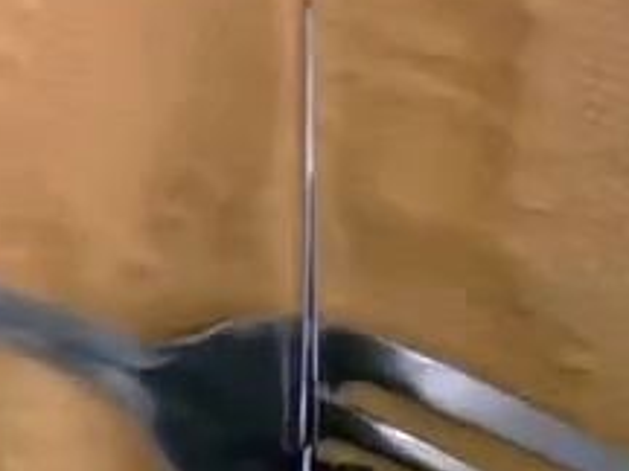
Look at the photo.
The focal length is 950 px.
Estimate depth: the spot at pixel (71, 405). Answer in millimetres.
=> 106
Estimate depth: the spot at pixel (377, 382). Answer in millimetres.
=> 107
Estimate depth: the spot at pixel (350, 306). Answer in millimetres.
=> 108
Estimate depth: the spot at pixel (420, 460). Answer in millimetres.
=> 107
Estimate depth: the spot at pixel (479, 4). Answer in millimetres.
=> 112
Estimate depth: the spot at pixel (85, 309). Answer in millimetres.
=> 108
